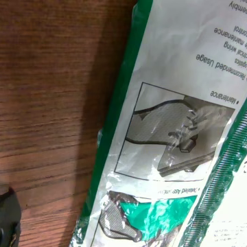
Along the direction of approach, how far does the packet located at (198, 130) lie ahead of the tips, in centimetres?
1.8 cm ahead.
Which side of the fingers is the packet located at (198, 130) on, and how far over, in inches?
Should be 1.2 in to the right.
